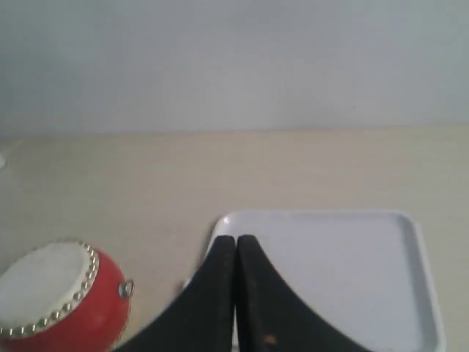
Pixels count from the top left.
Query: To line the hand up with the drum at 66,293, how far left or right, and how far up or down? [centimeters] Use signs: + is right and up.
Result: [-16.4, -17.5]
